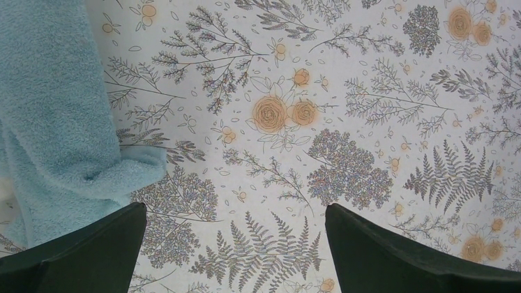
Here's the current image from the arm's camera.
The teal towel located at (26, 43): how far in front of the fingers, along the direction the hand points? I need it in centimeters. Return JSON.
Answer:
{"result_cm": 11.2}
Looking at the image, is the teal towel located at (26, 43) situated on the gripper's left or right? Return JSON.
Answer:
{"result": "left"}
